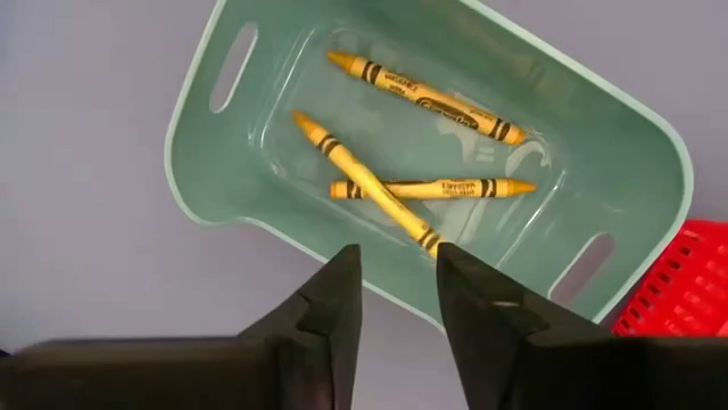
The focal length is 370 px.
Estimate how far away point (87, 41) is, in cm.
17.8
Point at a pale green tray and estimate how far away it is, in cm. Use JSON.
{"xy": [216, 148], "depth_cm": 14.7}
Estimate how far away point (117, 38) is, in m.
0.18
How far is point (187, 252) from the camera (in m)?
0.20
